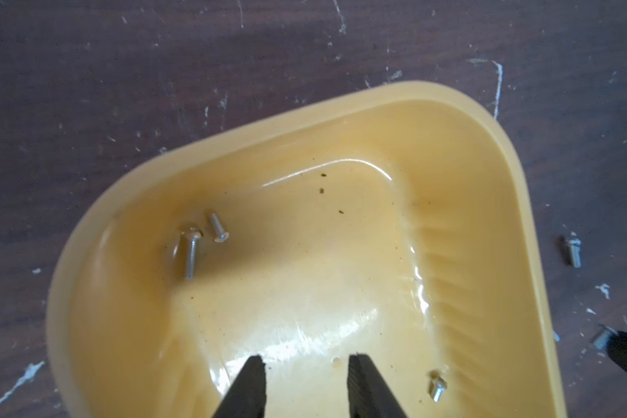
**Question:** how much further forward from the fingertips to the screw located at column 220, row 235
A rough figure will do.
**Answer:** 0.06m

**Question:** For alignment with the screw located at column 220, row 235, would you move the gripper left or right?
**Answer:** left

